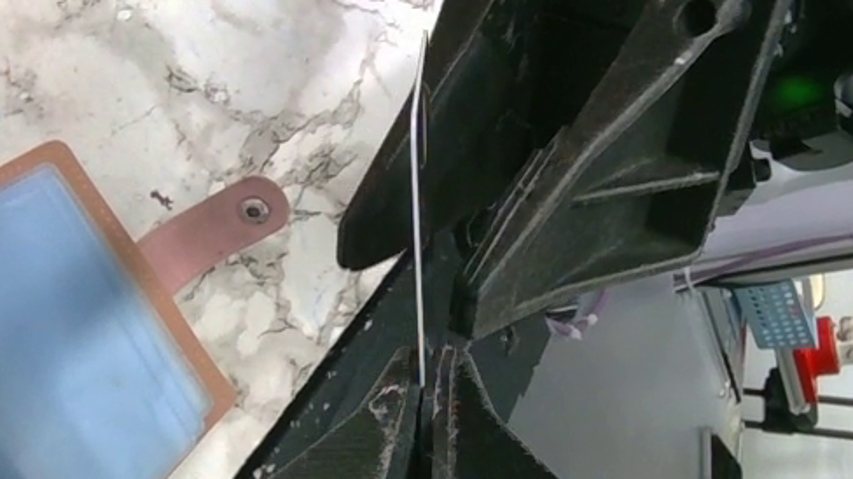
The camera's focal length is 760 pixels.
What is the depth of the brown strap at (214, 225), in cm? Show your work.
Physical size ~ 2.2 cm
Opposite edges: (201, 203), (232, 254)
Size in the image = sqrt((232 - 201)**2 + (254 - 203)**2) = 60 px
Distance = focal length * physical size / size in the image = 760 * 2.2 / 60 = 27.9 cm
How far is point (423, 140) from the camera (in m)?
0.166
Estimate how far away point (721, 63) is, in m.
0.176
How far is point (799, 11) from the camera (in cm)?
24.4
